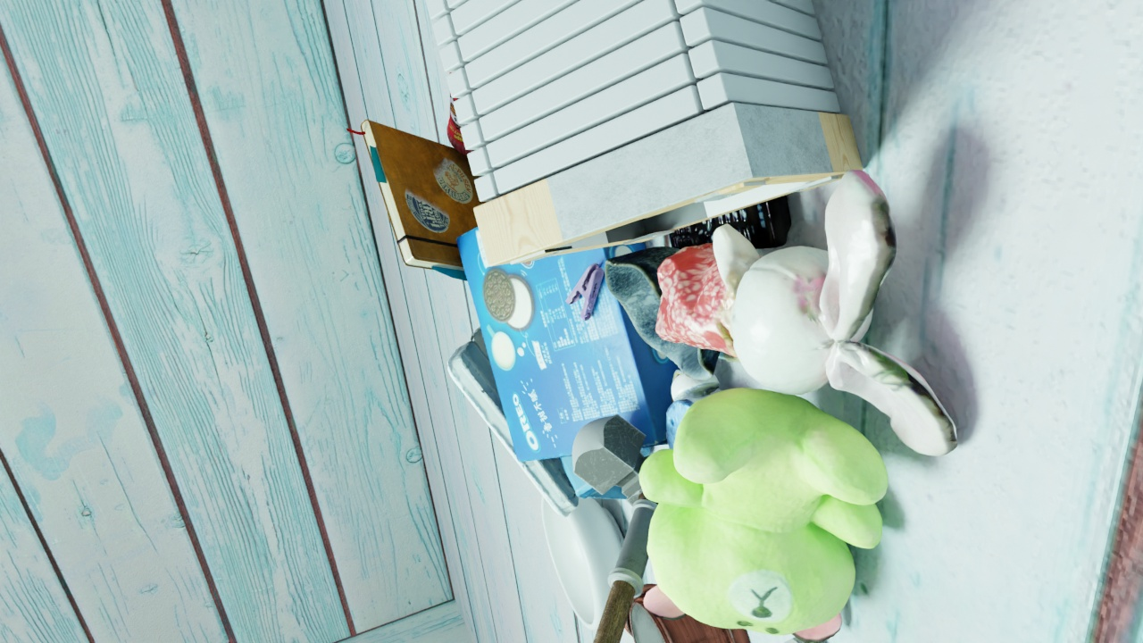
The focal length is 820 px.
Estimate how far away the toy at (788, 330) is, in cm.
45.3
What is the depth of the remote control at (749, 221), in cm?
55.4
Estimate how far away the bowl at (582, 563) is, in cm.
99.7
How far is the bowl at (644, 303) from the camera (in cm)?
59.3
